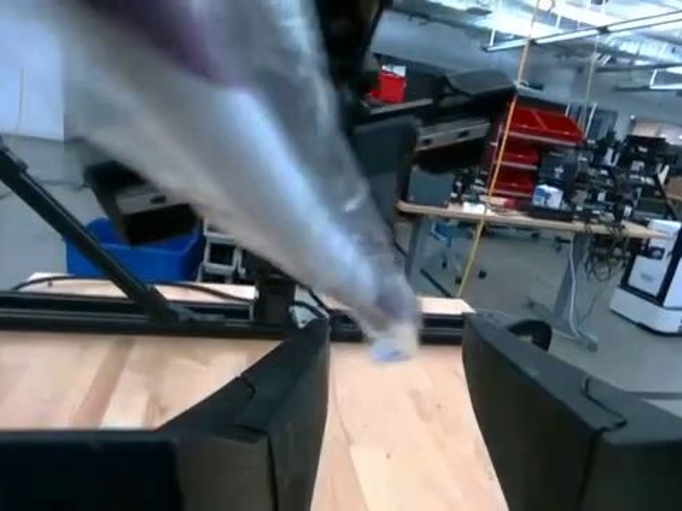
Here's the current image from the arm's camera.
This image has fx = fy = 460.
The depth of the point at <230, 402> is 6.6 cm.
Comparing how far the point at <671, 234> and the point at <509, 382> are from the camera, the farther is the point at <671, 234>.
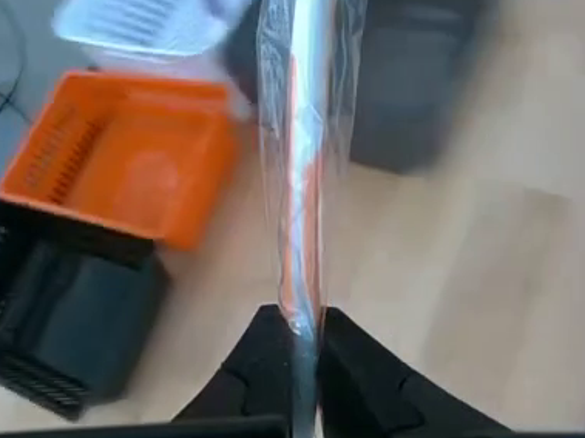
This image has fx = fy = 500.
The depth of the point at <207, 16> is 42.9 cm.
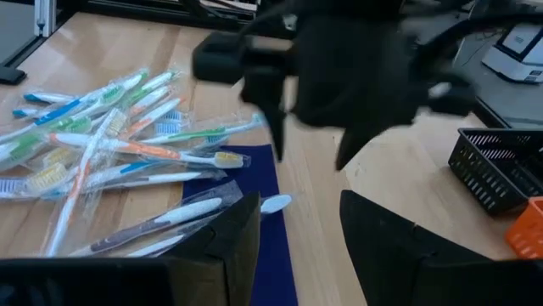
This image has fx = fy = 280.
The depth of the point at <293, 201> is 28.8 cm.
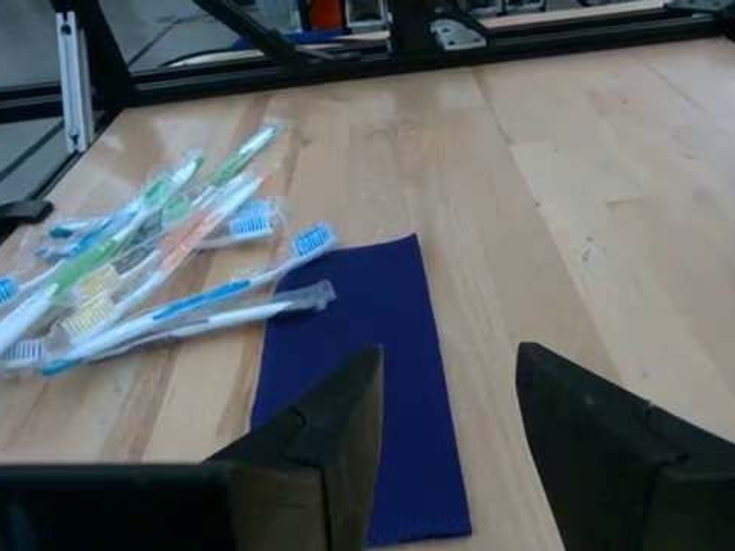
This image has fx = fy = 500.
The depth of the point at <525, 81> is 52.4 cm.
